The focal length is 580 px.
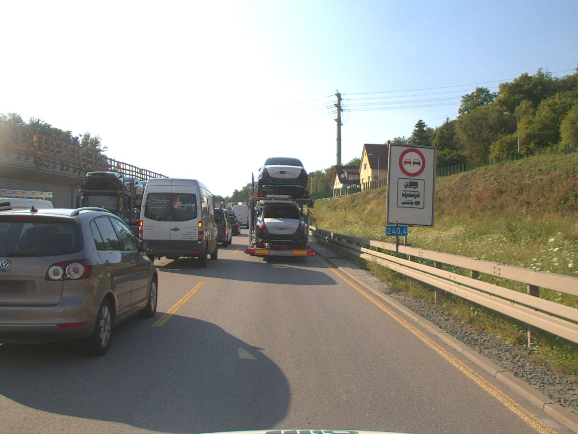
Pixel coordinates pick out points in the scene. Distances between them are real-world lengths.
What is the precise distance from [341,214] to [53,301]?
225 feet

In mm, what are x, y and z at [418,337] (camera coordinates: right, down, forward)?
(1688, 1496, 7651)

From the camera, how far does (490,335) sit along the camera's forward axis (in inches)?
312

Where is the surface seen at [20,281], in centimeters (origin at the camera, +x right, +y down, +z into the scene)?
(-246, 57, 533)

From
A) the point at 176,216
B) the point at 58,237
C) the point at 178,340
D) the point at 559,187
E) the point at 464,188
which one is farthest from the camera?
the point at 464,188

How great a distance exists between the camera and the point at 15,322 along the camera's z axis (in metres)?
5.25

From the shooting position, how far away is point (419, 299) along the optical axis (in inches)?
450

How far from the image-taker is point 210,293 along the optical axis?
1201 centimetres

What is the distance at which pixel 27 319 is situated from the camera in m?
5.31

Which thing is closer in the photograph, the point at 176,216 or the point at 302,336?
the point at 302,336

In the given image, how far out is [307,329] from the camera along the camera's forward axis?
8192mm

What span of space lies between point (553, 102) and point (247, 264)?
60594 mm

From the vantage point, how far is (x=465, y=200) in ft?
154

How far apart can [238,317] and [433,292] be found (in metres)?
4.42

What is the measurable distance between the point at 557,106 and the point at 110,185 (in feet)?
180

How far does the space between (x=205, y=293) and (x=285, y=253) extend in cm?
905

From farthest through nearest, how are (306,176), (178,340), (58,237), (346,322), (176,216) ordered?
(306,176)
(176,216)
(346,322)
(178,340)
(58,237)

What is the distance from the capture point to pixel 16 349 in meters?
5.23

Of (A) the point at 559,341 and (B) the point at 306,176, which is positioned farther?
(B) the point at 306,176

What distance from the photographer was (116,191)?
112 feet

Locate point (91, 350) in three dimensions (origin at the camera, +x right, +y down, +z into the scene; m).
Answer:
(-1.98, 1.28, 5.85)

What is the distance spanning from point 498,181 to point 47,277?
44196mm

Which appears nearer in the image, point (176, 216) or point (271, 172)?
point (176, 216)
